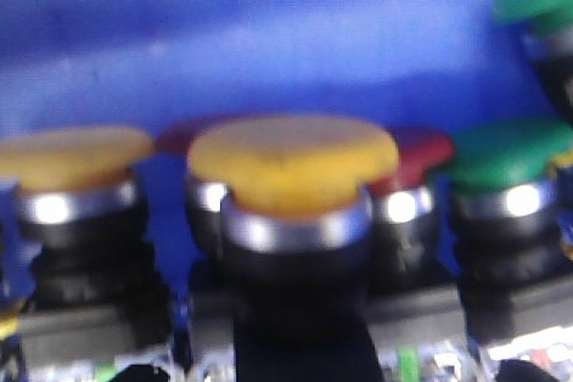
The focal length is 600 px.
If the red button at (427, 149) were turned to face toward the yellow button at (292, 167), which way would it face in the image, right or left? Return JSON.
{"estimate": "left"}
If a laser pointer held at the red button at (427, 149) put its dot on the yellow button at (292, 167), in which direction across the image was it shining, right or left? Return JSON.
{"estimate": "left"}
